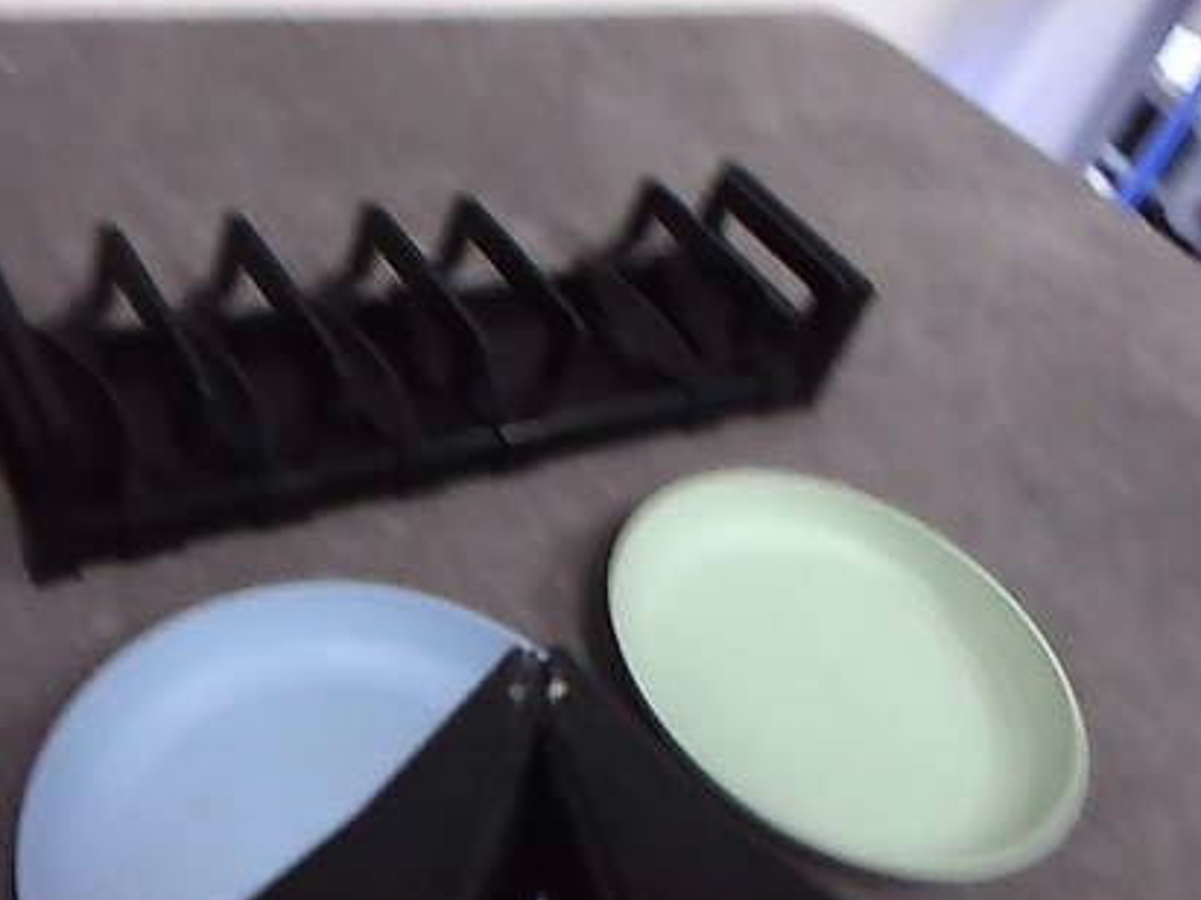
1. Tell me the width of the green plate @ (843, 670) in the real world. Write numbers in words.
Twenty-one centimetres.
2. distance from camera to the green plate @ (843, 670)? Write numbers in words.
Fifty-five centimetres.
